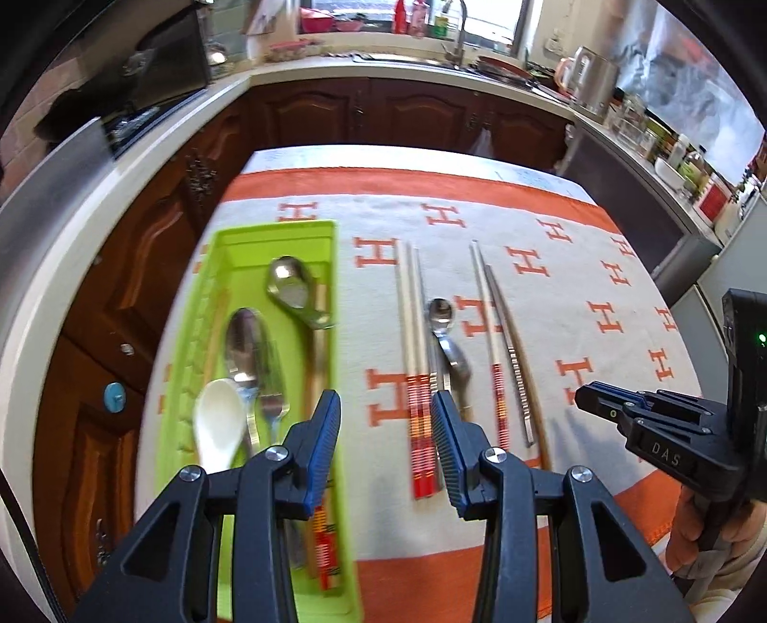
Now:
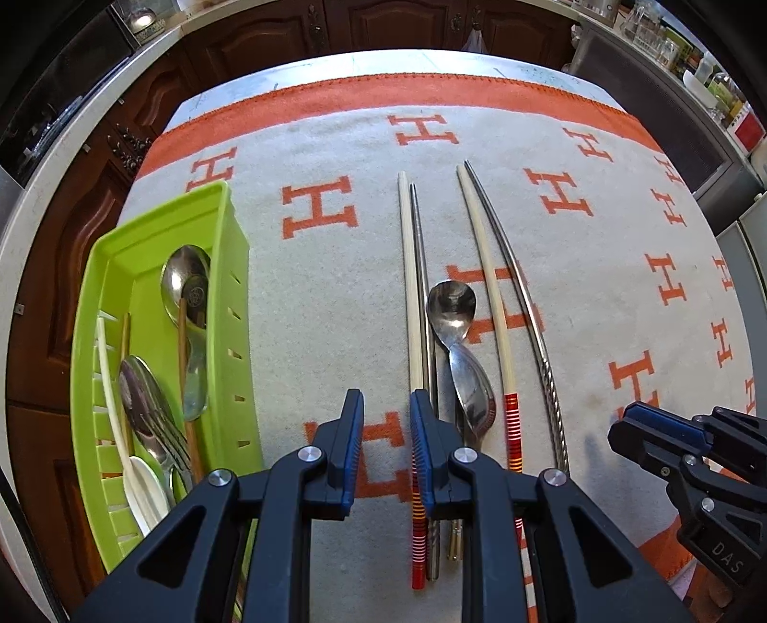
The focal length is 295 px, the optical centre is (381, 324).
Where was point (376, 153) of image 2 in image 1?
[414, 227]
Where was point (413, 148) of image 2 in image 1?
[437, 227]
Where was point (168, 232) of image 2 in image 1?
[280, 242]
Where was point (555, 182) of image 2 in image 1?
[525, 255]
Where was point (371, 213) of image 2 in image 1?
[411, 261]
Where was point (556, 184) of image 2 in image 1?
[525, 257]
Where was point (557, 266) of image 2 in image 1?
[521, 303]
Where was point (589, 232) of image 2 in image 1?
[546, 286]
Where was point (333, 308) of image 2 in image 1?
[388, 309]
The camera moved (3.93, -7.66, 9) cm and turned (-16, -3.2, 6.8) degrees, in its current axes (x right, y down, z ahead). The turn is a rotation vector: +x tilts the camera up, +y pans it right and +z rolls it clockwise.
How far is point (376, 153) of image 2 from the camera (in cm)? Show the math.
Match in image 1: (414, 227)
Lens distortion: too large to triangulate
Estimated depth ≈ 18.5 cm
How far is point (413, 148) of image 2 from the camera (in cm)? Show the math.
Match in image 1: (437, 227)
Lens distortion: too large to triangulate
Estimated depth ≈ 18.7 cm
